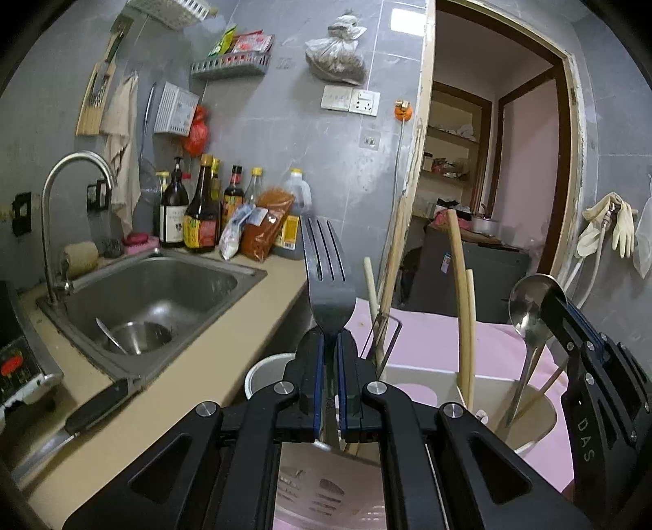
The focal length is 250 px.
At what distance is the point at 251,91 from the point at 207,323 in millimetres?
756

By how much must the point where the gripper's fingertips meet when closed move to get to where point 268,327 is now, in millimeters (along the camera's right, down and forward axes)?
(-89, 44, 237)

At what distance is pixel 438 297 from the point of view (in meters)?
1.205

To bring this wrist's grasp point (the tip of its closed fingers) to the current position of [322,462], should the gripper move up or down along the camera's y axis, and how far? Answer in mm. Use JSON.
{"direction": "down", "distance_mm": 50}

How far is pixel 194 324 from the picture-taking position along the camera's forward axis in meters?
0.325

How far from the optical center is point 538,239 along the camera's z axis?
3.251 feet

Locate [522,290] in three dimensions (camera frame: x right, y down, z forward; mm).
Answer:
(124, 10, 124)

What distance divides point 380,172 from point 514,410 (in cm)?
69.6

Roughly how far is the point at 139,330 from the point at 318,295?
20.29 inches

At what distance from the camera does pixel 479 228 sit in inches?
51.70

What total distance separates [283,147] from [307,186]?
17.2cm

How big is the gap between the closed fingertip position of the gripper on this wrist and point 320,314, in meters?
0.020

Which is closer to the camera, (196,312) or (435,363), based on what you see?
(435,363)

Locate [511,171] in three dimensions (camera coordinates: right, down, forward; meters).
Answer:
(1.299, -0.733, 1.296)

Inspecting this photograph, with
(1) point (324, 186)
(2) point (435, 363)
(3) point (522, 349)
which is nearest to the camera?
(2) point (435, 363)

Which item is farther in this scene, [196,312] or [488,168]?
[488,168]

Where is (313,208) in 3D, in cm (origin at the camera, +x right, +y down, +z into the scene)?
(-4.1, -20.2, 74.4)

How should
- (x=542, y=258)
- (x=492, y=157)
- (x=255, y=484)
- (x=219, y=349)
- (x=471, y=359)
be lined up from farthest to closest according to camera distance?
(x=492, y=157) → (x=542, y=258) → (x=219, y=349) → (x=471, y=359) → (x=255, y=484)

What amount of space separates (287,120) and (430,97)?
0.462 m

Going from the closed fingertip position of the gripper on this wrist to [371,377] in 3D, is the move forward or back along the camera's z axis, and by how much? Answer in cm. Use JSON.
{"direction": "back", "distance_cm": 4.3}

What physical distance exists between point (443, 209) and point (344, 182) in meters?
1.381

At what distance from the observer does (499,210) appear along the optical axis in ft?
4.840

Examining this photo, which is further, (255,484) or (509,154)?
(509,154)

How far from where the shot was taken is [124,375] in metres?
0.183

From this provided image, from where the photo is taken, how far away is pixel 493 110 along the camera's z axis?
1.425 m

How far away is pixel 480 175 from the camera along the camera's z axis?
5.426ft

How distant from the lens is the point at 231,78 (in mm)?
630
